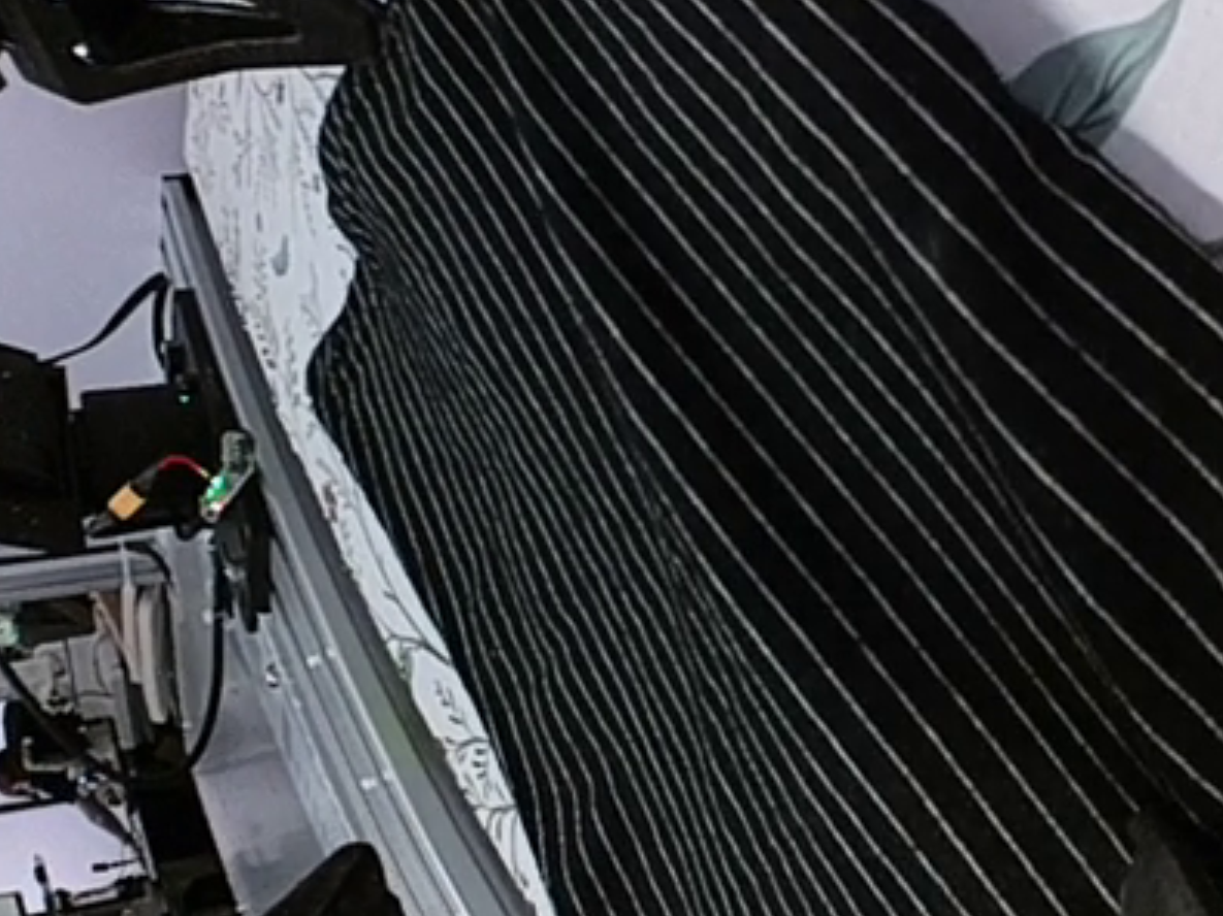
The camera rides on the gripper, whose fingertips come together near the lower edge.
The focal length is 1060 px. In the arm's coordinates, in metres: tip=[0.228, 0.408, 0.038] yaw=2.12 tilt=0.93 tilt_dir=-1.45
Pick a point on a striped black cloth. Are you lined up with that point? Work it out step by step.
Striped black cloth: at (874, 518)
Where the gripper would land if it went straight down: (765, 898)
Gap right in the picture ≈ -0.015 m (as if seen from straight overhead; perspective puts the point's pixel right of the landing spot)
Gap up in the picture ≈ 0.031 m
Picture right, in the arm's axes = (cos(yaw), sin(yaw)) = (cos(2.12), sin(2.12)) = (-0.522, 0.853)
Picture up, in the arm's axes = (-sin(yaw), cos(yaw)) = (-0.853, -0.522)
Move = gap right × picture right + gap up × picture up = -0.015 × (-0.522, 0.853) + 0.031 × (-0.853, -0.522) = (-0.019, -0.029) m
New position = tip + move = (0.228, 0.408) + (-0.019, -0.029) = (0.209, 0.379) m
Length of the move = √((-0.019)² + (-0.029)²) = 0.035 m
Lined up (within 0.02 m)? 0.035 ≥ 0.02, so no
